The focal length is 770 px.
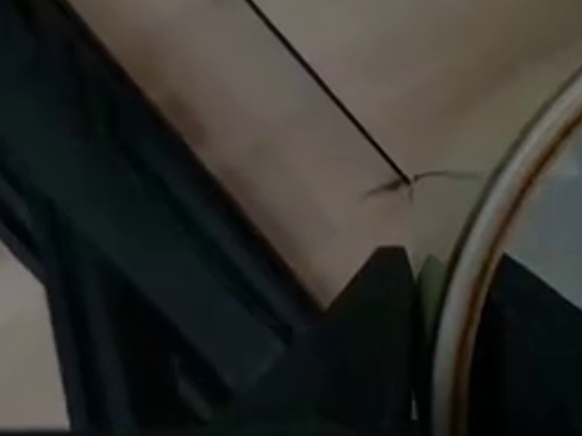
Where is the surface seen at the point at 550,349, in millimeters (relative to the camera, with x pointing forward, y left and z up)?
(72, -25, -13)

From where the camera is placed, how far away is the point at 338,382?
0.223 feet

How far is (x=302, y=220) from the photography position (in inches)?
12.06

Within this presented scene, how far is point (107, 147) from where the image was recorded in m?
0.265

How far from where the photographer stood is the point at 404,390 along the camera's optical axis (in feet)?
0.241

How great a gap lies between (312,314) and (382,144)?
0.092m

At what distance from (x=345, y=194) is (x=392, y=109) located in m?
0.067

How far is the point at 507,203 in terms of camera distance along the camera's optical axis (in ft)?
0.285

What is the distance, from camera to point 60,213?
0.236 metres

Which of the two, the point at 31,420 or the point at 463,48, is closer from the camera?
the point at 463,48

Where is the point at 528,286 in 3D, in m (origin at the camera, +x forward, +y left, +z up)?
(0.088, -0.028, -0.008)

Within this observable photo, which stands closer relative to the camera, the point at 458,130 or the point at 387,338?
the point at 387,338

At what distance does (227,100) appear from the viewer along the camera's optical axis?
0.955 ft

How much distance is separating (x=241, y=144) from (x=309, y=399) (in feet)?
0.778

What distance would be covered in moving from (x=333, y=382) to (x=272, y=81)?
22.7 centimetres

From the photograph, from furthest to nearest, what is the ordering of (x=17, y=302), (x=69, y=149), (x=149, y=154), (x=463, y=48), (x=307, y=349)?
(x=17, y=302), (x=149, y=154), (x=69, y=149), (x=463, y=48), (x=307, y=349)

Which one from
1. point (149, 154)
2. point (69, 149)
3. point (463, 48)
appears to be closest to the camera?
point (463, 48)

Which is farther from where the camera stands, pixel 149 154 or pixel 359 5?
pixel 149 154

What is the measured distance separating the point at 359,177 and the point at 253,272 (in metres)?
0.054

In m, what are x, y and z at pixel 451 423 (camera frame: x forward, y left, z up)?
(0.088, -0.018, -0.023)

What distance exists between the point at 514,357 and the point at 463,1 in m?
0.168

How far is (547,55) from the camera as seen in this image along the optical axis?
22.3 centimetres

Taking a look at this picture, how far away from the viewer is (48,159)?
0.245 metres
